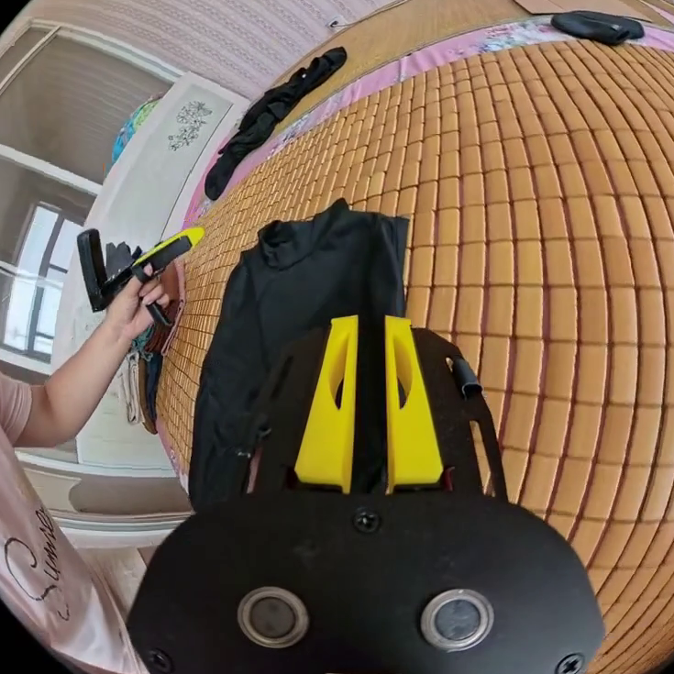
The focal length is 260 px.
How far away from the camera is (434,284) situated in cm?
21.0

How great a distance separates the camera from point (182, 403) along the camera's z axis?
0.61 m

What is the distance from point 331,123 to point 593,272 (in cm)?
51.5

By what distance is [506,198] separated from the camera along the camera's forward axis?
172mm

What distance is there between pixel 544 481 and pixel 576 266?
15.7 centimetres

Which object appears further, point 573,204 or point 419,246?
point 419,246

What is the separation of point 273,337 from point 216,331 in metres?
0.19

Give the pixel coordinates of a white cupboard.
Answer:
(138,172)

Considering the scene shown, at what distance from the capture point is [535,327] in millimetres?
148

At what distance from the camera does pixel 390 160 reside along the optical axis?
0.27 m

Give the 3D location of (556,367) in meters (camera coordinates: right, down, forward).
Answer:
(0.149, 0.024, 0.134)

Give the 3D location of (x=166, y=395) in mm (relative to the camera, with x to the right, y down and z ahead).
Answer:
(-590, 207, 776)

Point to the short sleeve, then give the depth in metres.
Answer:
(293, 301), 0.349 metres

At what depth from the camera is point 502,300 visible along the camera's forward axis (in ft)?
0.55

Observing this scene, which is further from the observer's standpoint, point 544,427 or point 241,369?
point 241,369

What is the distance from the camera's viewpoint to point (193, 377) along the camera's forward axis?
0.58m

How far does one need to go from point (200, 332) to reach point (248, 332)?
10.61 inches

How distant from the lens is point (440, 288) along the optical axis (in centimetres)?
20.6

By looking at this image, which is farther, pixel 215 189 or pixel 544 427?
pixel 215 189
